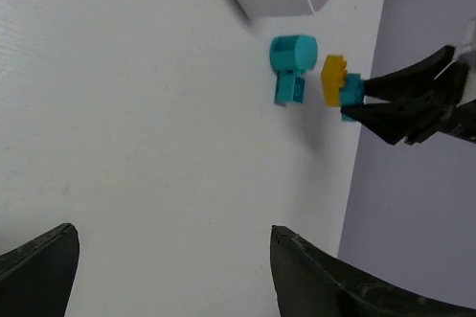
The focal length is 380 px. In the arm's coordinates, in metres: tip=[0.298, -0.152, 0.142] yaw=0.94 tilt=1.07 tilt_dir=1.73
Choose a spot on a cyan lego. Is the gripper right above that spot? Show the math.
Cyan lego: pixel (294, 54)
Where the gripper would land: (13, 190)
Error right in the image ≈ 0.305 m
Error up in the image ≈ 0.108 m
Image right, in the arm's axes = (cos(yaw), sin(yaw)) = (cos(0.94), sin(0.94)) = (0.590, 0.808)
Image up, in the arm's axes = (-sin(yaw), cos(yaw)) = (-0.808, 0.590)
Move = error right × image right + error up × image up = 0.305 × (0.590, 0.808) + 0.108 × (-0.808, 0.590) = (0.093, 0.310) m
New position = tip + move = (0.298, -0.152) + (0.093, 0.310) = (0.391, 0.158) m
Distance to move = √(0.093² + 0.310²) = 0.324 m
Lined up (within 0.02 m)? 0.324 ≥ 0.02, so no
